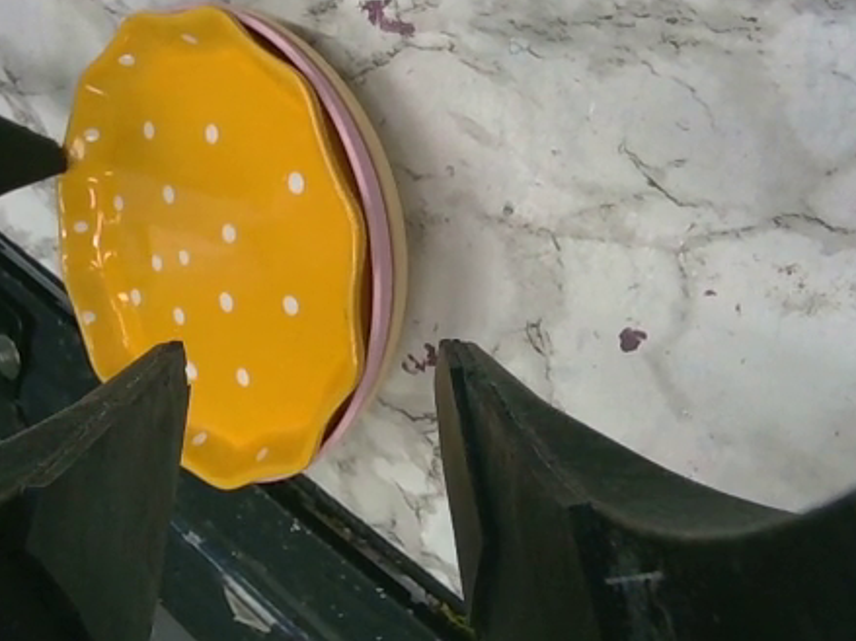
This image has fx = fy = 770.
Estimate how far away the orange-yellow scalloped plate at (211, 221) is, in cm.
30.9
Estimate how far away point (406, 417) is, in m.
0.320
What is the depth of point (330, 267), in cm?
28.1
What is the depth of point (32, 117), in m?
0.442
